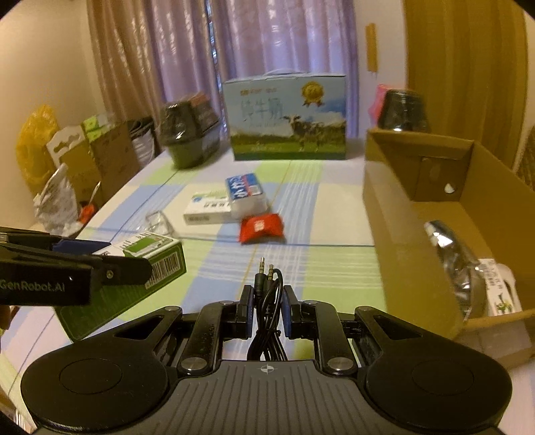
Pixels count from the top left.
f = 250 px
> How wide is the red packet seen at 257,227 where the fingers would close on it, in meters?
About 0.033 meters.
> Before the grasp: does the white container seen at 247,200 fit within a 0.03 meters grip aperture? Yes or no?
No.
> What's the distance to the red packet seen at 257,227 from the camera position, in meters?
About 0.366 meters.
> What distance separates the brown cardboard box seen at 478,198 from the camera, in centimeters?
About 31.5 centimeters.
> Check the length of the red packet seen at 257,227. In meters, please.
About 0.064 meters.
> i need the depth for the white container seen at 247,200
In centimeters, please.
About 36.8 centimeters.
